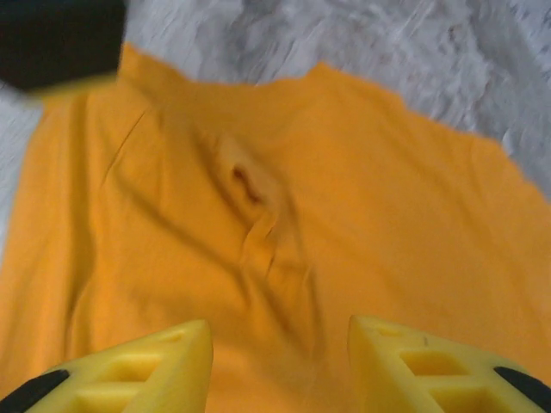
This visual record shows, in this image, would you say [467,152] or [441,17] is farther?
[441,17]

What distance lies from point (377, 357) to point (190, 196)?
181mm

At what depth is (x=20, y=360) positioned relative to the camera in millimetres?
176

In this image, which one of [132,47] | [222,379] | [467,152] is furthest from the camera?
[467,152]

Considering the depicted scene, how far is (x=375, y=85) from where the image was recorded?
0.306 metres

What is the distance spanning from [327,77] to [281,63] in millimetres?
45

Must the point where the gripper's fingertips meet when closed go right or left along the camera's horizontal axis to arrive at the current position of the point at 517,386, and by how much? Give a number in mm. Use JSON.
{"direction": "right", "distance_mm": 40}

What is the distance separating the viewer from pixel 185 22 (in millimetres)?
298

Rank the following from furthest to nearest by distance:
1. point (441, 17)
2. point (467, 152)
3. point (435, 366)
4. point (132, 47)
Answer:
point (441, 17) → point (467, 152) → point (132, 47) → point (435, 366)

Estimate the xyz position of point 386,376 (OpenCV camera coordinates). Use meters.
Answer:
(0.021, 0.033, 0.064)

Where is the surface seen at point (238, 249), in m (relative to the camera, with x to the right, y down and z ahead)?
(-0.026, 0.029, 0.229)

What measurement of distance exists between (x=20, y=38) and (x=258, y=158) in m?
0.173

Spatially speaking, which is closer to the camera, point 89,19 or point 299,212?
point 89,19

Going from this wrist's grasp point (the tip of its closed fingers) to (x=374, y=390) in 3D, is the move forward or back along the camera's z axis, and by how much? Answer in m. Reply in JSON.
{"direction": "back", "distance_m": 0.021}

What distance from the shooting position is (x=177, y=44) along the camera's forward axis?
0.942 ft

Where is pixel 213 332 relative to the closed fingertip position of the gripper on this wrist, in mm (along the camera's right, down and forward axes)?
(-39, 40, 109)

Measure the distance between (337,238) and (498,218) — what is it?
0.164 meters

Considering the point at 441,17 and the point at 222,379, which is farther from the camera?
the point at 441,17

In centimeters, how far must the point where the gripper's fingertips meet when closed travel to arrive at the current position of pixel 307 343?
14.0

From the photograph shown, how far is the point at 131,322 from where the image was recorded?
0.193m

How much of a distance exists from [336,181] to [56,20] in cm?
21.1

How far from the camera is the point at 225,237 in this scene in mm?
227

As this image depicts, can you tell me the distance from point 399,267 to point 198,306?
155mm

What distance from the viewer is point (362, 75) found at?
0.329 metres

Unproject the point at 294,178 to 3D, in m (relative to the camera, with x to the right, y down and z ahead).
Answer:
(0.014, -0.022, 0.263)

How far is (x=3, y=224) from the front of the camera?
0.205 metres

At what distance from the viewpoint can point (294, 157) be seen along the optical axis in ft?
0.883
